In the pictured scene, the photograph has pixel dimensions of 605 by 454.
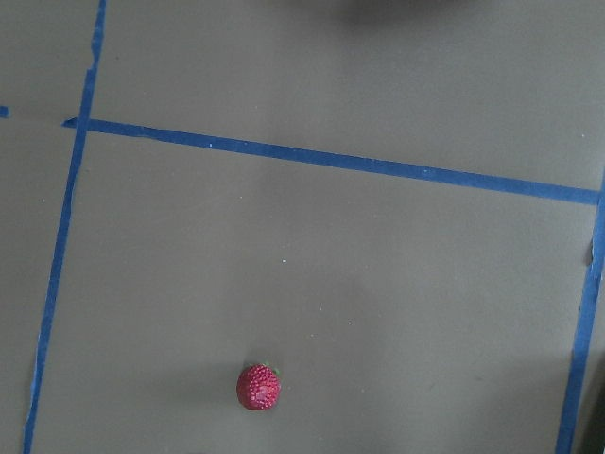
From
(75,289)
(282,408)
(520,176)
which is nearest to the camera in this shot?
(520,176)

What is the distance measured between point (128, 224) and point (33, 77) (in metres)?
0.154

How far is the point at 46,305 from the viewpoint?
36.1 centimetres

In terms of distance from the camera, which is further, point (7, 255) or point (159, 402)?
point (7, 255)

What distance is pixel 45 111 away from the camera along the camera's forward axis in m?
0.366

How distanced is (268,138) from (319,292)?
4.86 inches

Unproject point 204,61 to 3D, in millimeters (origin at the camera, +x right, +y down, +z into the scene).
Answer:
(-78, -130, 346)

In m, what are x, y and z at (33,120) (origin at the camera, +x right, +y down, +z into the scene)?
(-0.228, -0.089, 0.368)

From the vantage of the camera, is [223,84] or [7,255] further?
[7,255]

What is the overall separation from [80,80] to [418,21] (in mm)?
274

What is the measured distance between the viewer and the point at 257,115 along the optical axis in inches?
13.30

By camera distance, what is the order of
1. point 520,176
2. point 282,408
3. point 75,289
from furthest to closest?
point 75,289 > point 282,408 > point 520,176

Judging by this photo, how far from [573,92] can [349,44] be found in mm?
161

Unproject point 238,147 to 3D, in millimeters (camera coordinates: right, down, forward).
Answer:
(-50, -61, 339)

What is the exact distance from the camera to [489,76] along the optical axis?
1.023ft

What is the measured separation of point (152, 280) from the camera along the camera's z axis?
0.347 m

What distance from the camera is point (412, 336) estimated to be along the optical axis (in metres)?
0.315

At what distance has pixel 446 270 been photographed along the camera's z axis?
1.026ft

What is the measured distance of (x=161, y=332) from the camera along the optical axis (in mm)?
345

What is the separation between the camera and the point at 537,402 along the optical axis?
0.301 m

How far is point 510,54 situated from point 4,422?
0.494 meters

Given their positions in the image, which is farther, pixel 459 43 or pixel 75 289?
pixel 75 289
